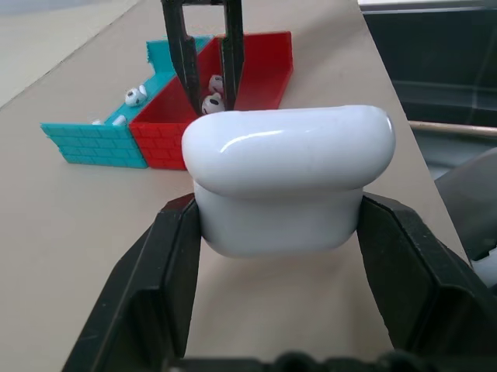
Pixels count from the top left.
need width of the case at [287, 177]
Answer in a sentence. The case at [287, 177] measures 4.6 cm across.
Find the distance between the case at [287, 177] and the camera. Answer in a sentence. The z-distance from the camera to the case at [287, 177] is 7.1 cm.
